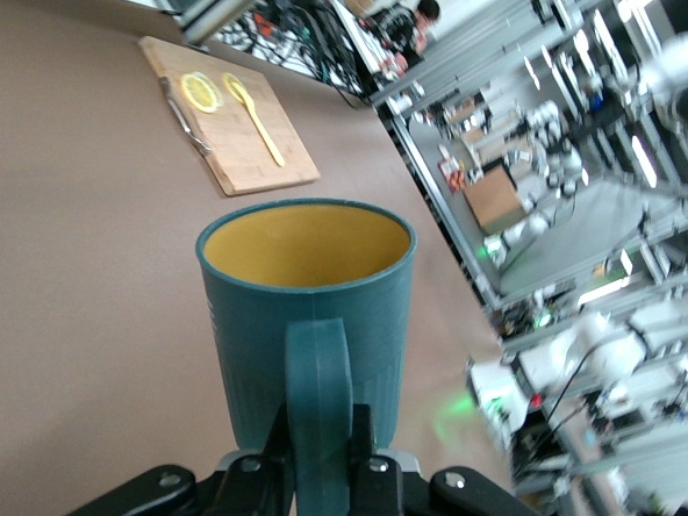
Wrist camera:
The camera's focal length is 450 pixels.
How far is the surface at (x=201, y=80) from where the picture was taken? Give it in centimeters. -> ~67.1 cm.
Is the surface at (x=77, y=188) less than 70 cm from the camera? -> Yes.
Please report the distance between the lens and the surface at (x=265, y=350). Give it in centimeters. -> ~13.9 cm.
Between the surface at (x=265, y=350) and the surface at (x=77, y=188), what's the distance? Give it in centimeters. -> ~36.5 cm.
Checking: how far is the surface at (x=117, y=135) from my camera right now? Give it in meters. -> ~0.493 m.
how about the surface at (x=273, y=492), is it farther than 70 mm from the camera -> Yes.
